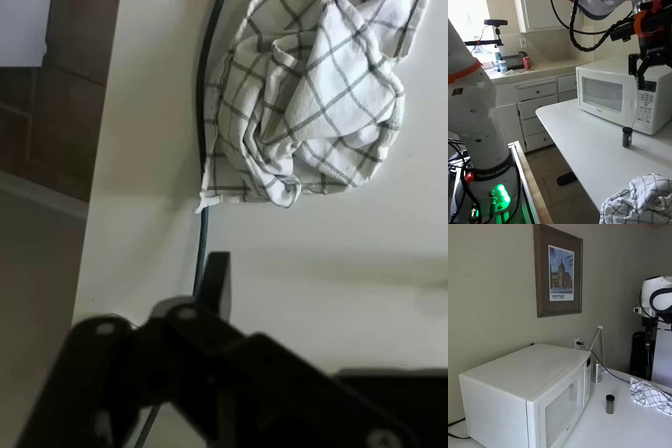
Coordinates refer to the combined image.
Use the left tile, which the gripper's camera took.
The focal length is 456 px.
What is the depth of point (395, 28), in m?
0.439
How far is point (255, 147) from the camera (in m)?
0.442
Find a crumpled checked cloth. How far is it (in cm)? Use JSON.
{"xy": [314, 105], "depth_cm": 41.3}
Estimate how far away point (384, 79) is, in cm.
44.2
